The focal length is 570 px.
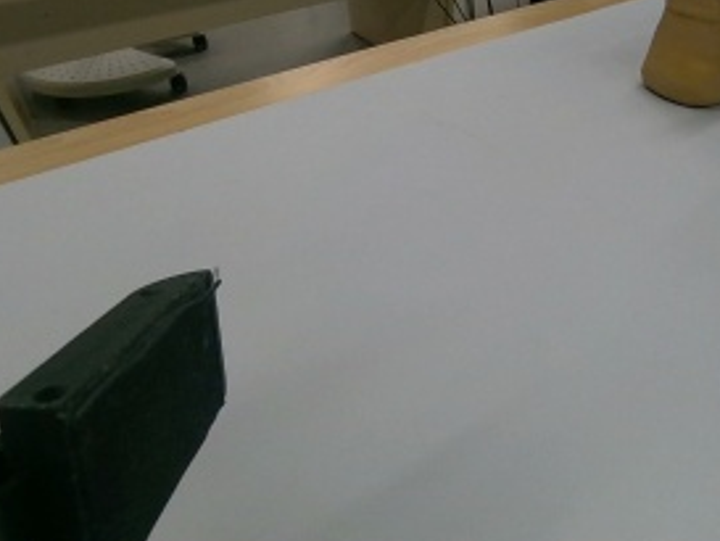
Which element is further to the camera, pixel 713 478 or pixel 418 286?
pixel 418 286

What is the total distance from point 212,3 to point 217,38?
838 millimetres

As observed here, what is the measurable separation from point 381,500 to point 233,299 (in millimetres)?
124

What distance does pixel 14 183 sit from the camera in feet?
1.219

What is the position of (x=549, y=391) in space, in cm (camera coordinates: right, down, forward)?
(7.7, 4.9, 22.4)

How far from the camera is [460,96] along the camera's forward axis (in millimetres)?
422

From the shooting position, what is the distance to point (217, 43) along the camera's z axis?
6.953ft

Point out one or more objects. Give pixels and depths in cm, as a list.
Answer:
- cup [710, 38]: 35.6 cm

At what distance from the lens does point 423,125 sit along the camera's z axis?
392 millimetres

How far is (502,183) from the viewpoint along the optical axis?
1.101ft

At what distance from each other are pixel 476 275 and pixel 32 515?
0.234m

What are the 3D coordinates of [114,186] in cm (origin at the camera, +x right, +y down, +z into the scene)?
(-14.9, -5.2, 36.3)

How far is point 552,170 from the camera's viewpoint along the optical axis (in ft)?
1.119

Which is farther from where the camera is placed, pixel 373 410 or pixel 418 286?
pixel 418 286

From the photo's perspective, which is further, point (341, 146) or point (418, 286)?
point (341, 146)

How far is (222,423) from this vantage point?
22.8cm

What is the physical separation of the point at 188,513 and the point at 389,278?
0.441 feet

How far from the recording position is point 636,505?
0.613ft
